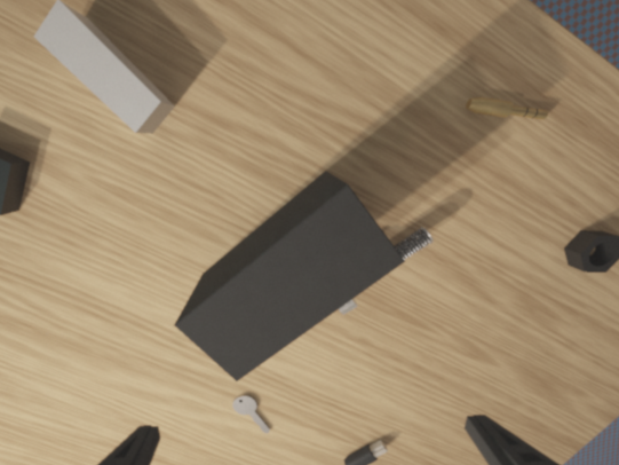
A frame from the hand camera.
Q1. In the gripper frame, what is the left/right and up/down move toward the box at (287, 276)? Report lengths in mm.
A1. Left 5 mm, up 15 mm

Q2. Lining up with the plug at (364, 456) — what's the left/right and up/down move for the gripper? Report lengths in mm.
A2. Right 83 mm, down 229 mm

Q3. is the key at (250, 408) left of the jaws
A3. Yep

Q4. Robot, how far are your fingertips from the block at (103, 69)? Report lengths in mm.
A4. 235 mm

